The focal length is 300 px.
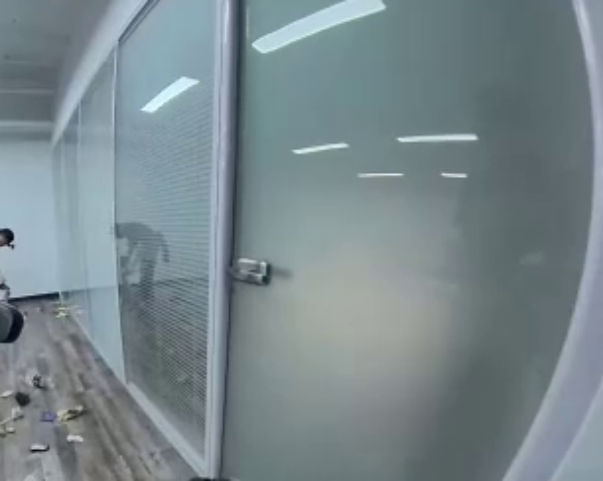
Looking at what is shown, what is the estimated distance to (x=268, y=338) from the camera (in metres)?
0.867

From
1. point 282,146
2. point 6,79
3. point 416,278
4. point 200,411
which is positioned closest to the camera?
point 416,278

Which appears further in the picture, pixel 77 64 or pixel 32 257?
pixel 32 257

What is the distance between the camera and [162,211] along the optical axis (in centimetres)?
123.7

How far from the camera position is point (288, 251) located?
833mm

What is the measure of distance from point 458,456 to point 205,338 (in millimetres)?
877

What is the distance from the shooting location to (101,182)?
1.817 m

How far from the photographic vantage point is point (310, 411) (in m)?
0.754

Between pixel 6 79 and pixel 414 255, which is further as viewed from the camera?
pixel 6 79

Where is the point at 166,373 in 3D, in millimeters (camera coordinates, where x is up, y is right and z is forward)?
(-643, -652, 1264)

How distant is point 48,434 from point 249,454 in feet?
4.015

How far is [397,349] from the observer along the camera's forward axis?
627 millimetres

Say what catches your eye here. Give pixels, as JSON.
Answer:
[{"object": "glass door", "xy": [426, 217]}]

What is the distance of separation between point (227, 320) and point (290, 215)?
0.431 meters

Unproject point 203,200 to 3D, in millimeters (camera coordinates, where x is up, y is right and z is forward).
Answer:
(152, -333, 1038)

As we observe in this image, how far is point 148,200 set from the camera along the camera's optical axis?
1326 mm

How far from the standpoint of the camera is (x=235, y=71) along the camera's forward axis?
3.127ft

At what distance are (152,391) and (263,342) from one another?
1.015 metres
